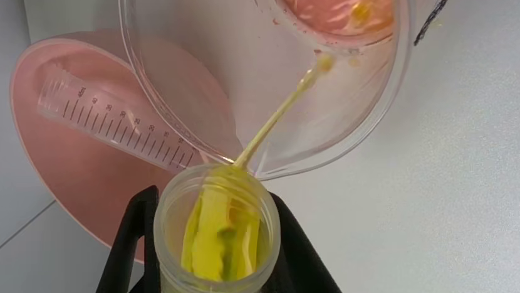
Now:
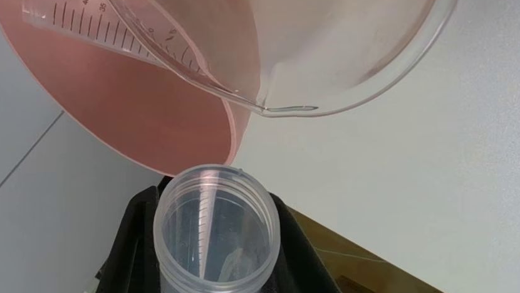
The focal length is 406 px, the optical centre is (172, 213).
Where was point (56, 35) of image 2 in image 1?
[60, 131]
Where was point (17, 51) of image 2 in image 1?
[23, 139]
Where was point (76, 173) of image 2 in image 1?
[45, 273]
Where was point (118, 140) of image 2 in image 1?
[102, 229]
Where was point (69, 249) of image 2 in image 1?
out of view
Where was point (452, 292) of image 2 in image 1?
out of view
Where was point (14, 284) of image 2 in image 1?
out of view
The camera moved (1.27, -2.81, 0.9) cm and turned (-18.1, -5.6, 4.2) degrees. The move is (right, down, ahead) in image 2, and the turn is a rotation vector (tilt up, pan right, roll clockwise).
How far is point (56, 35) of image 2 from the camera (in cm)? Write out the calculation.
Match in image 1: (60, 131)
Lens distortion: small
Corrected for the turn = (60, 131) rotated by (18.1, 5.6, -4.2) degrees = (80, -4)
Shift in y = -4 - 35 = -39 px
Pixels from centre = -4 - 213 = -217 px
Depth = (focal length · move down - pixels from centre · move ahead) / shift = (406 · (-2.81) - (-217) · 0.9) / (-39) = (-1140.86 - (-195.3)) / (-39) = -945.56 / (-39) = 24.2 cm
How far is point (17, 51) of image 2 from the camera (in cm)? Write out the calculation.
Match in image 1: (23, 139)
Lens distortion: small
Corrected for the turn = (23, 139) rotated by (18.1, 5.6, -4.2) degrees = (43, 10)
Shift in y = 10 - 51 = -41 px
Pixels from centre = 10 - 213 = -203 px
Depth = (focal length · move down - pixels from centre · move ahead) / shift = (406 · (-2.81) - (-203) · 0.9) / (-41) = (-1140.86 - (-182.7)) / (-41) = -958.16 / (-41) = 23.4 cm
